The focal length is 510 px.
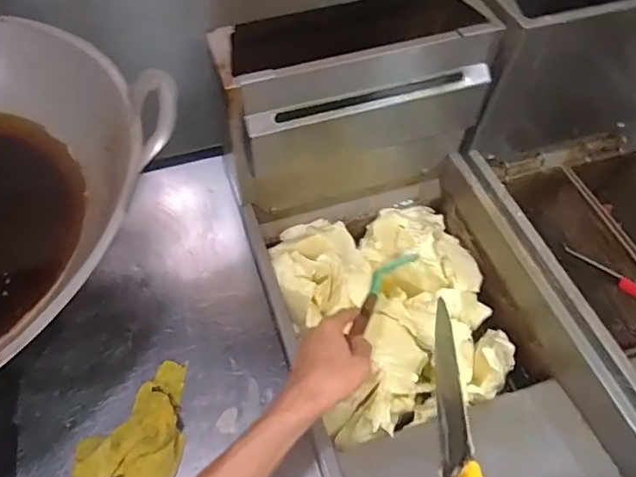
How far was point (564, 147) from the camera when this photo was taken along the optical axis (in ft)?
3.419

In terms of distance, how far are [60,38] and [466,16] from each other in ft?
1.865

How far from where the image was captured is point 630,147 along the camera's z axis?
3.470 ft

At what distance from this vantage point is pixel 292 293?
780 millimetres

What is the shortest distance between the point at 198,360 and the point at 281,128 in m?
0.348

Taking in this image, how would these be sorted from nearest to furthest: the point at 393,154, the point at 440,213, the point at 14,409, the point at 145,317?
the point at 14,409 < the point at 145,317 < the point at 393,154 < the point at 440,213

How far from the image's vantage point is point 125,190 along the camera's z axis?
487mm

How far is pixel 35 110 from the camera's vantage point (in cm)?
70.8

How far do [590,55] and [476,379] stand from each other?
694 mm

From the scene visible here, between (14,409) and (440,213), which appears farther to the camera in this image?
(440,213)

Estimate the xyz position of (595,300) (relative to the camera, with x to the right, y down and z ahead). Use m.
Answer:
(0.503, 0.109, 0.991)

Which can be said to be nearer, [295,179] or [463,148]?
[295,179]

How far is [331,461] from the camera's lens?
661mm

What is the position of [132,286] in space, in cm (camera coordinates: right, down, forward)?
(-29.5, 7.4, 79.0)

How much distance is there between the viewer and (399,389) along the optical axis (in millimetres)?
821

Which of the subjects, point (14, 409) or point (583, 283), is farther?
point (583, 283)

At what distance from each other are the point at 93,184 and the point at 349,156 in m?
0.395

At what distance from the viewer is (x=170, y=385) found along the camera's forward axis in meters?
0.700

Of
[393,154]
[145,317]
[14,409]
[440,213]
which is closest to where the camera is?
[14,409]

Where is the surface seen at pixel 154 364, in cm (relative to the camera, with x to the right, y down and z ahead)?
(-23.1, 17.4, 71.4)

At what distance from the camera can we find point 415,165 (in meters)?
0.907

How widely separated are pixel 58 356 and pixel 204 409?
0.232 metres

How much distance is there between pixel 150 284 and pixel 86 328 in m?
0.112
